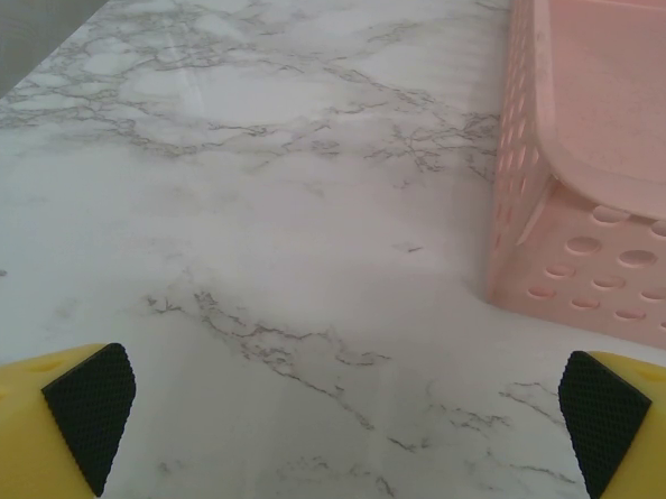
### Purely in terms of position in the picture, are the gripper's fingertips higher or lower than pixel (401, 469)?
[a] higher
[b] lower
[a] higher

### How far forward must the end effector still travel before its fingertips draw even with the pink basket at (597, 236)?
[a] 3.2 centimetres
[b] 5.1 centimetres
[a] 3.2 centimetres

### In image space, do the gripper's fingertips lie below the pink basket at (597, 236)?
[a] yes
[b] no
[a] yes

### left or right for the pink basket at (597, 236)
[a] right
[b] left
[a] right

